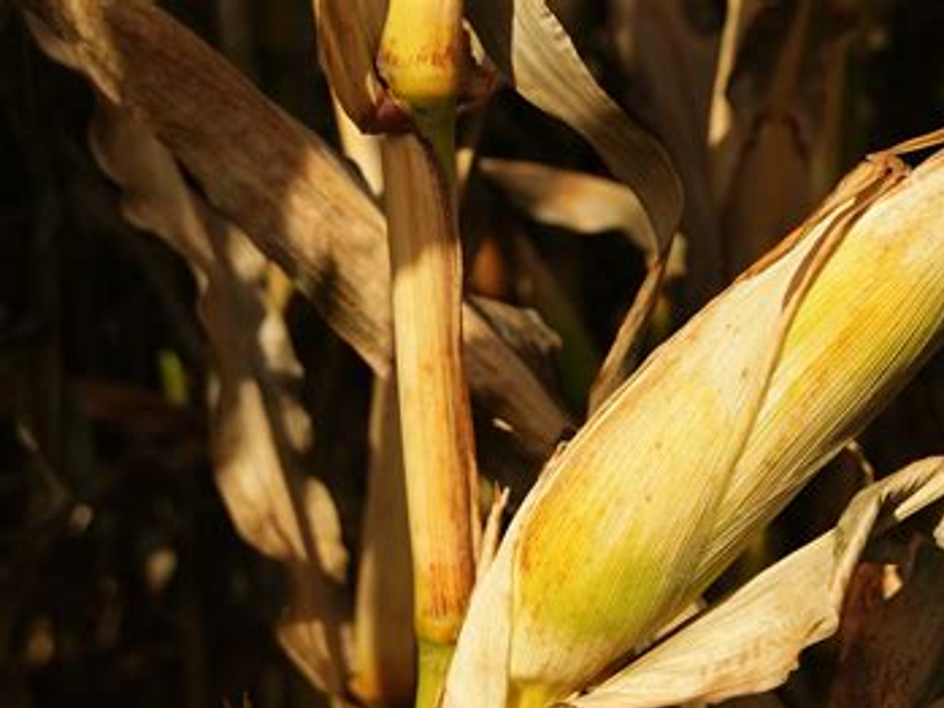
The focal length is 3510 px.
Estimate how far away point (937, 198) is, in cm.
93.8
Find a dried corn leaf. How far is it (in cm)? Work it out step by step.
Pixel: (244, 395)
Opposite edges: (104, 104), (342, 687)
Size in pixels = √((342 - 104)² + (687 - 104)²) = 630 px
Physical size ≈ 21.5 cm
Depth = focal length · physical size / size in pixels = 3510 · 21.5 / 630 = 119.8 cm
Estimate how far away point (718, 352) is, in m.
0.93
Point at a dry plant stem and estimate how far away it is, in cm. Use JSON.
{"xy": [428, 414], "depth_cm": 94.7}
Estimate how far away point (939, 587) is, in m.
1.06
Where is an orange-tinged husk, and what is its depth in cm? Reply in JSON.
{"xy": [766, 395], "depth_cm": 92.6}
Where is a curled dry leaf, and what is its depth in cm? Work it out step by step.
Pixel: (569, 198)
Opposite edges: (480, 166), (650, 228)
Size in pixels = √((650 - 480)² + (228 - 166)²) = 181 px
Physical size ≈ 6.9 cm
Depth = focal length · physical size / size in pixels = 3510 · 6.9 / 181 = 133.8 cm
